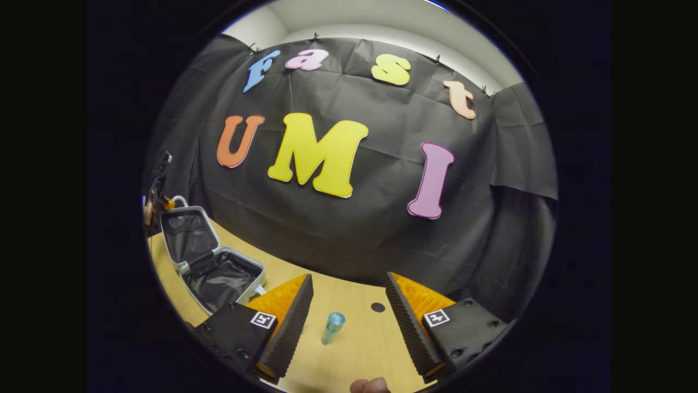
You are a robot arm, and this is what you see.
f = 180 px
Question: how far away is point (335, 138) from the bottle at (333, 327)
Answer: Approx. 0.631 m

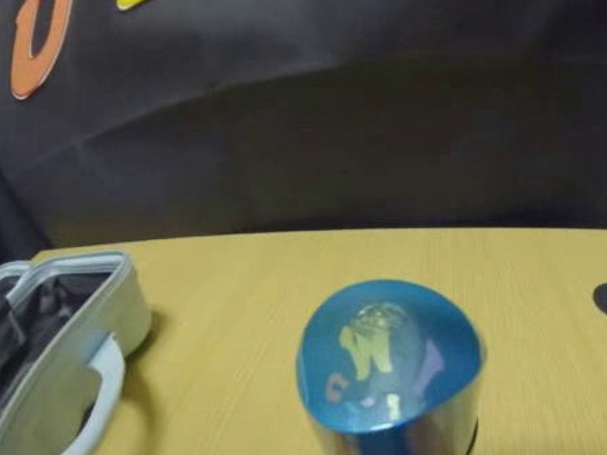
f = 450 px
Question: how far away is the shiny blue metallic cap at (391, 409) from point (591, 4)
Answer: Approx. 0.399 m

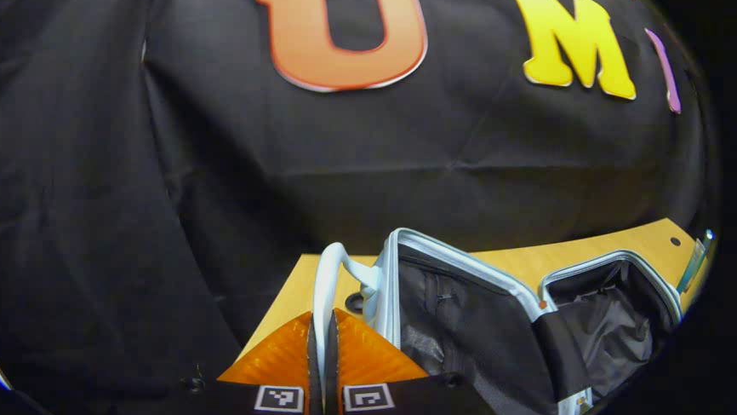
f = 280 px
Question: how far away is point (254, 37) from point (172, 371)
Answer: Approx. 0.812 m

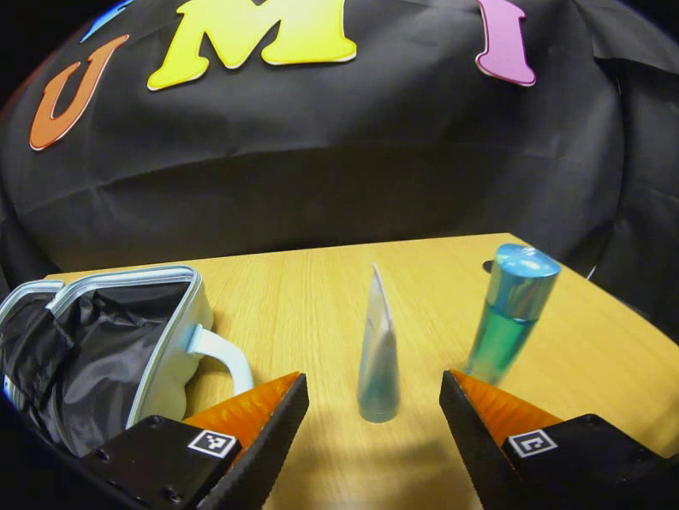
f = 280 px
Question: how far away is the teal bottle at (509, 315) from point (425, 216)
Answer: Approx. 0.373 m

